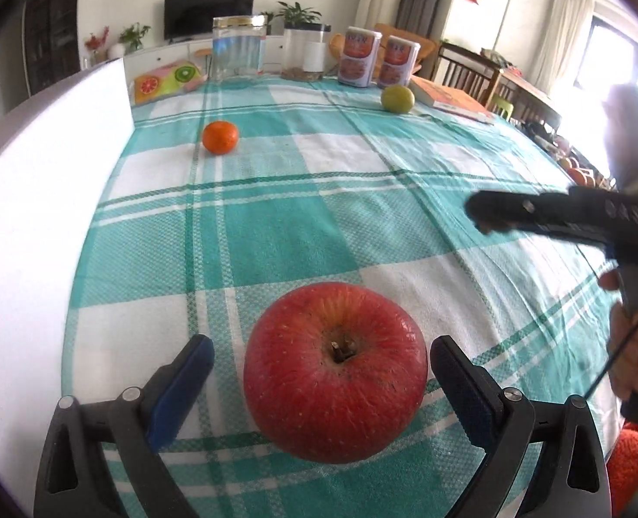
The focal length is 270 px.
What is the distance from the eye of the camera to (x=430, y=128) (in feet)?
1.13

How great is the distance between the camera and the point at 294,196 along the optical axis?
0.19m

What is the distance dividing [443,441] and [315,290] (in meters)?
0.10

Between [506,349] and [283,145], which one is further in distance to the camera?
[283,145]

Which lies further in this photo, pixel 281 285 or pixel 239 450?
pixel 281 285

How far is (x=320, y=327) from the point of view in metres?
0.09

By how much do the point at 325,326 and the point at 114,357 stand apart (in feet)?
0.37

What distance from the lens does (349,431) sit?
65 millimetres

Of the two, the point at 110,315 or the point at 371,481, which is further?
the point at 110,315

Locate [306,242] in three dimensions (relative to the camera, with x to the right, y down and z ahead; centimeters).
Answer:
(-0.8, -1.0, 16.7)

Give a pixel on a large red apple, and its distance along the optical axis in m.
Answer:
(336, 373), 0.075 m

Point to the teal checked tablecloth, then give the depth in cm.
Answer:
(325, 191), 20.2 cm

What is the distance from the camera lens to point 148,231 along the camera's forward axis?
0.509 feet

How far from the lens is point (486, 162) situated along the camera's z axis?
1.015 ft

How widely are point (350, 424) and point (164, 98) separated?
1.482 ft

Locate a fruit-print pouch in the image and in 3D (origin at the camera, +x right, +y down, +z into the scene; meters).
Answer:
(164, 80), at (-0.238, -0.275, 0.294)

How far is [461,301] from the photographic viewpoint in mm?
155

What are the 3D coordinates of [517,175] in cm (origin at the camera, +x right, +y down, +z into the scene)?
(30.4, -13.0, 31.5)

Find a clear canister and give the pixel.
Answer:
(305, 52)

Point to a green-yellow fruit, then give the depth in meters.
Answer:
[398, 99], 0.332 meters

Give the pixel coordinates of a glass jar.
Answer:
(239, 48)

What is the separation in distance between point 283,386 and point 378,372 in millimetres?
29

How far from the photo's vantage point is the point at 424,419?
0.11 metres
